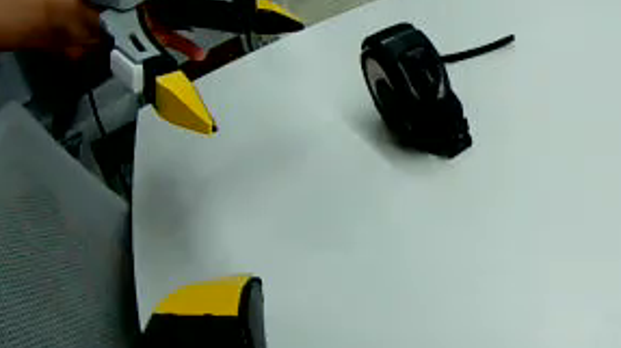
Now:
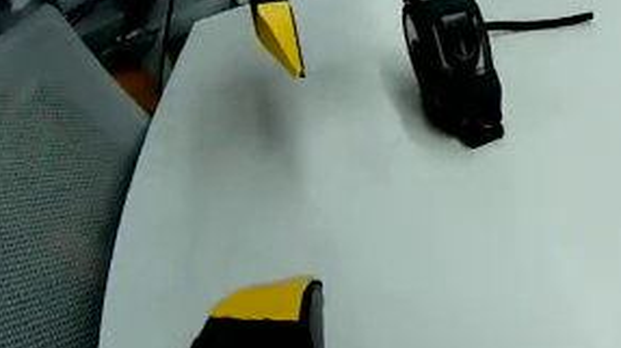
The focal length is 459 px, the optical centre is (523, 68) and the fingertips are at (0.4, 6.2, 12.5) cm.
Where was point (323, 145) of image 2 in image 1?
[310, 184]
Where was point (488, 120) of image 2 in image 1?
[460, 131]
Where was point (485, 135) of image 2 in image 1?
[458, 145]
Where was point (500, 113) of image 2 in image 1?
[467, 126]
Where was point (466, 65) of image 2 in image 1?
[431, 91]
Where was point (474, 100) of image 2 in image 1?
[443, 119]
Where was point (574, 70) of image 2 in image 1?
[512, 85]
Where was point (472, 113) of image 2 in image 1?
[444, 129]
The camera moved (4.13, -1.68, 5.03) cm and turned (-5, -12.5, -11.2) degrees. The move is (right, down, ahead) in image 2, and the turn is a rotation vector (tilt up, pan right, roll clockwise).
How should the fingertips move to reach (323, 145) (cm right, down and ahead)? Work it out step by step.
Same point in image 1: (310, 184)
Lens distortion: too large to triangulate
Estimated depth ≈ 29.3 cm
Right of the camera ≈ -13.8 cm
Down from the camera ≈ 5.4 cm
From the fingertips = (right, down, depth) − fingertips = (-13.8, 5.4, 29.3) − (0.4, 6.2, 12.5) = (-14.2, -0.8, 16.8) cm
Between the fingers? no
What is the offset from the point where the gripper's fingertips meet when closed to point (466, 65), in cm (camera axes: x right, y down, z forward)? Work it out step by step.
Same point in image 1: (431, 91)
Lens distortion: small
Corrected for the turn = (431, 91) rotated by (5, 12.5, 11.2) degrees = (533, 43)
Disparity in x = 533 − 466 = 67 px
Pixels from centre = 533 − 523 = 10 px
Depth = (focal length × move right − pixels from centre × move ahead) ÷ disparity = (459 × 4.13 − 10 × 5.03) ÷ 67 = (1895.67 − 50.3) ÷ 67 = 1845.37 ÷ 67 = 27.5 cm
Right of the camera = (x − centre x) × depth ÷ focal length = (466 − 523) × 27.5 ÷ 459 = -3.4 cm
Down from the camera = (y − centre y) × depth ÷ focal length = (65 − 68) × 27.5 ÷ 459 = -0.2 cm
From the fingertips = (right, down, depth) − fingertips = (-3.4, -0.2, 27.5) − (0.4, 6.2, 12.5) = (-3.8, -6.4, 15.0) cm
Between the fingers? no
